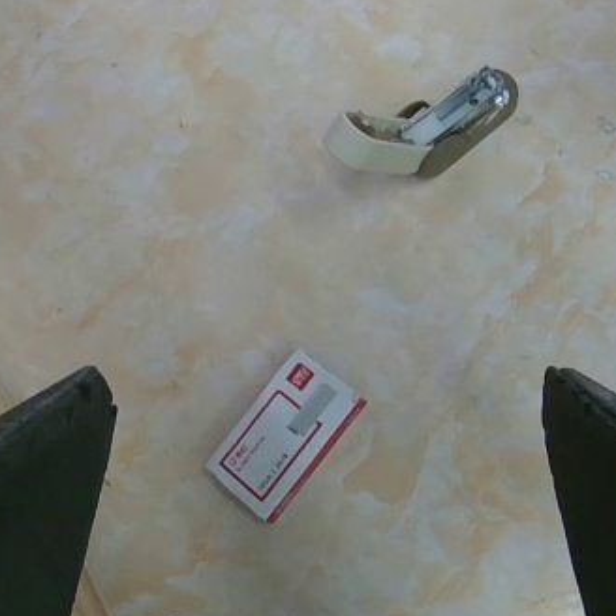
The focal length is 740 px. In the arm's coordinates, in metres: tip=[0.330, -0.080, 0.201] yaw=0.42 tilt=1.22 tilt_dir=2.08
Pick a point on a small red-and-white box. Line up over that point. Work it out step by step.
Small red-and-white box: pixel (307, 406)
Going straight down, the gripper lands at: (437, 473)
Gap right in the image ≈ -0.054 m
Gap up in the image ≈ 0.029 m
Image right, in the arm's axes = (cos(yaw), sin(yaw)) = (cos(0.42), sin(0.42)) = (0.913, 0.408)
Image up, in the arm's axes = (-sin(yaw), cos(yaw)) = (-0.408, 0.913)
Move = gap right × image right + gap up × image up = -0.054 × (0.913, 0.408) + 0.029 × (-0.408, 0.913) = (-0.061, 0.004) m
Target = tip + move = (0.330, -0.080) + (-0.061, 0.004) = (0.269, -0.076) m
Length of the move = √((-0.061)² + 0.004²) = 0.061 m
Lined up before the move (within 0.02 m)? 0.061 ≥ 0.02, so no
